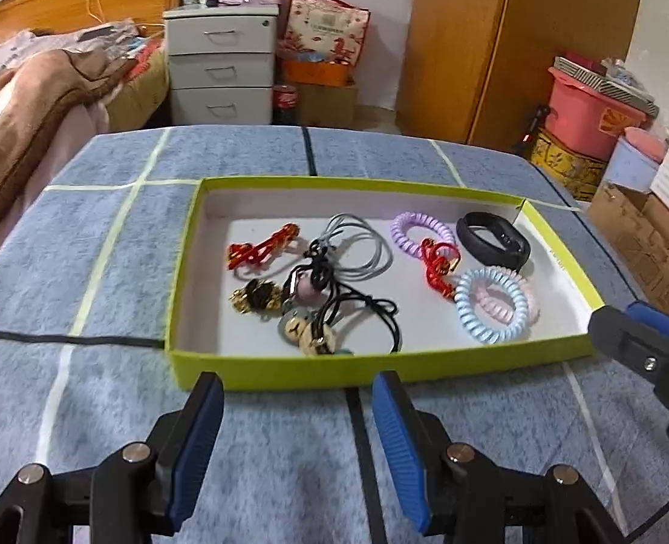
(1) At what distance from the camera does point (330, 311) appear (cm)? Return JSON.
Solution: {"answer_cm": 21.5}
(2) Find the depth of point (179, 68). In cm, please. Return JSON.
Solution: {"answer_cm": 109.7}
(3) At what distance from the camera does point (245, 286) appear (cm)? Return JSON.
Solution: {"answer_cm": 20.7}
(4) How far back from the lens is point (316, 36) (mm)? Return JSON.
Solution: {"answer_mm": 1355}
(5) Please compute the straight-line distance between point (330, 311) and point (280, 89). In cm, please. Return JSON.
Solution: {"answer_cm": 140.4}
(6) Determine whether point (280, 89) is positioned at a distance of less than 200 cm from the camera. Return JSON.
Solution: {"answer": true}
